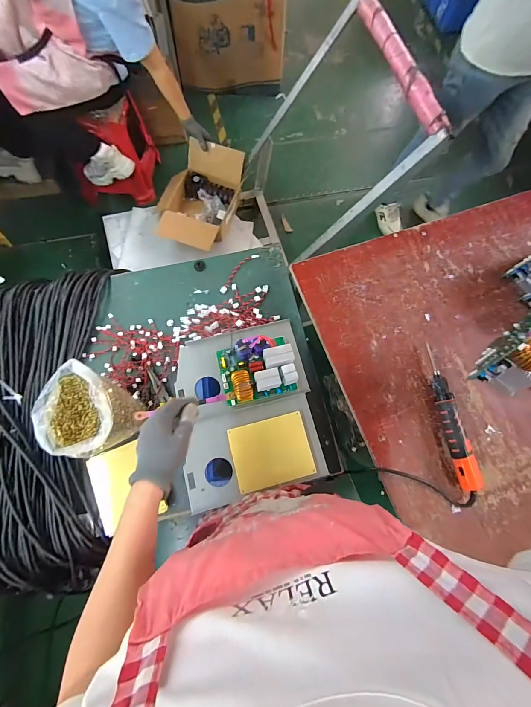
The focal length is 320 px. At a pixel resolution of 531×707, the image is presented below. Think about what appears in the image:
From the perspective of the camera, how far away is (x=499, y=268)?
784 millimetres

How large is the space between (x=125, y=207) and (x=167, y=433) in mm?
1691

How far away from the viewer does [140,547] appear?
1.239 ft

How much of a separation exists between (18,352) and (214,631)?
2.492 feet

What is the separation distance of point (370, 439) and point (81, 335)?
71.1cm

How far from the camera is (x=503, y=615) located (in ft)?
0.633

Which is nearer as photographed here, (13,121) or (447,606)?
(447,606)

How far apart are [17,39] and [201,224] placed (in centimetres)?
92.7

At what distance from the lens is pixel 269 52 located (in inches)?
69.03

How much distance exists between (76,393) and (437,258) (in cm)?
89.6

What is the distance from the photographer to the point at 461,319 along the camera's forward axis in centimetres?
75.8

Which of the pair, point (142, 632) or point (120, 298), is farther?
point (120, 298)

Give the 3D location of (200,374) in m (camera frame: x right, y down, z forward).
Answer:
(-0.141, 0.045, 0.681)

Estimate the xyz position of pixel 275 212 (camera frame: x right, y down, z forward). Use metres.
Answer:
(0.053, -0.771, 1.729)

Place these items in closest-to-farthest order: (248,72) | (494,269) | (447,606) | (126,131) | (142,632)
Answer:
(447,606), (142,632), (494,269), (126,131), (248,72)

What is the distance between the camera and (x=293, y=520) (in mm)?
318

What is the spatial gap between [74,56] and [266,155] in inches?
30.41

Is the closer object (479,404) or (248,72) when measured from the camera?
(479,404)

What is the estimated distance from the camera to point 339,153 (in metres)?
2.119

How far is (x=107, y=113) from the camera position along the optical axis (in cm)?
128.6

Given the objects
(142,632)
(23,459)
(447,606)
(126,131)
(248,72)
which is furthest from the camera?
(248,72)

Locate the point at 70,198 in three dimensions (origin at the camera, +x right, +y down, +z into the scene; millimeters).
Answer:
(-1027, -818, 1662)

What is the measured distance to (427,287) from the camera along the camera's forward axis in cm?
77.1
